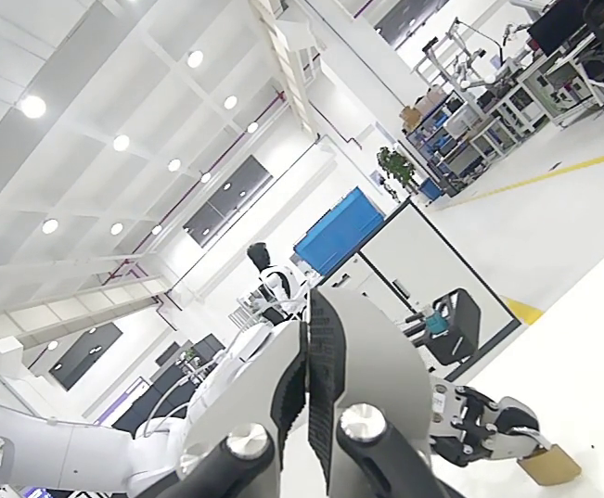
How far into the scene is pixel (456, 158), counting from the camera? 587 centimeters
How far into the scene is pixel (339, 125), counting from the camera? 622 centimeters
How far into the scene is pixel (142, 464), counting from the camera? 60 centimeters
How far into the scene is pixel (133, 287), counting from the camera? 617 centimeters
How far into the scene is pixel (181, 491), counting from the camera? 7 centimeters
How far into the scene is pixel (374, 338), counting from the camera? 10 centimeters
